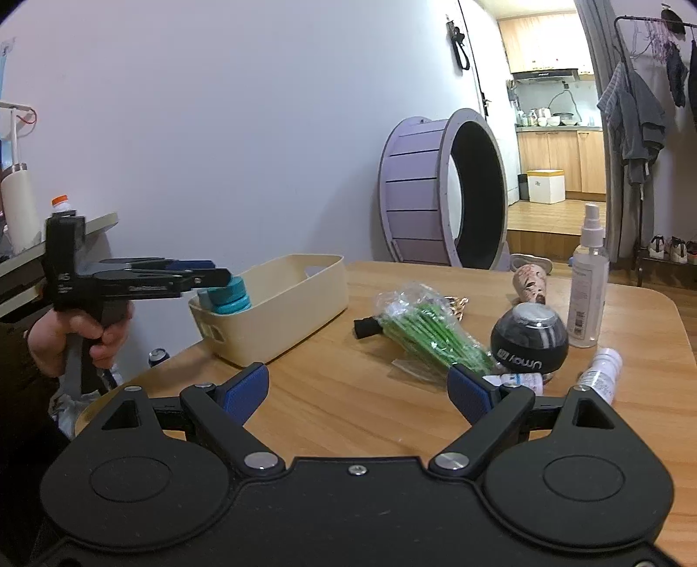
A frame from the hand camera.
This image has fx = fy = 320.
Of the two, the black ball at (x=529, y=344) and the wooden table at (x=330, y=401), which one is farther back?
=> The wooden table
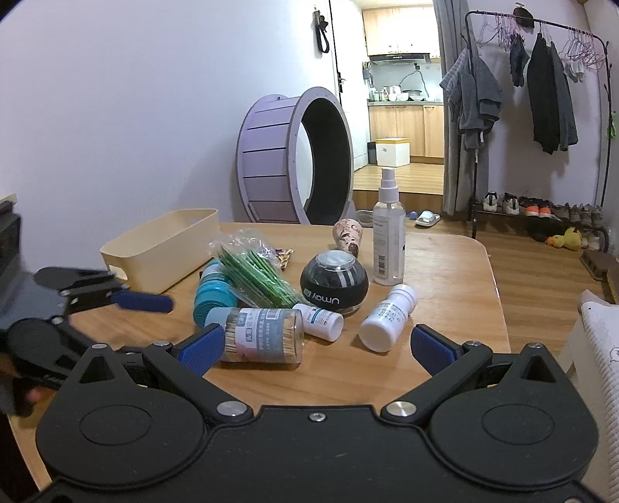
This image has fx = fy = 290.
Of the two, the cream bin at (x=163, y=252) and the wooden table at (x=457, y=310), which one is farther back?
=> The cream bin
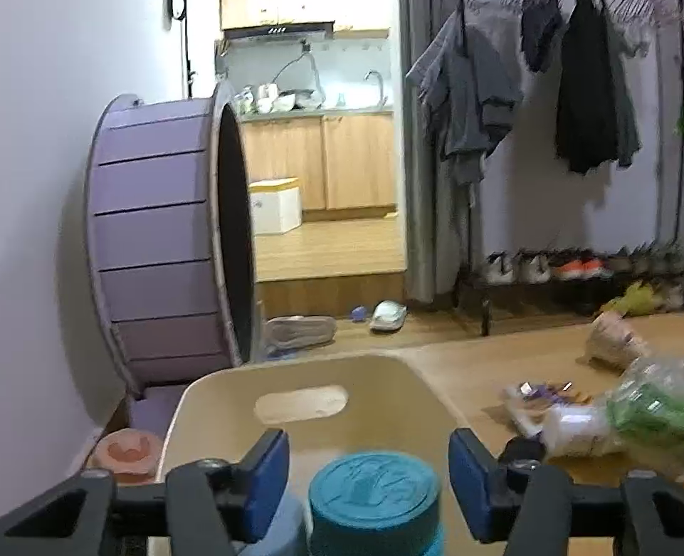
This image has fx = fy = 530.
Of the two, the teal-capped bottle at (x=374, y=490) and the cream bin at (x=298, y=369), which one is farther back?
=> The cream bin
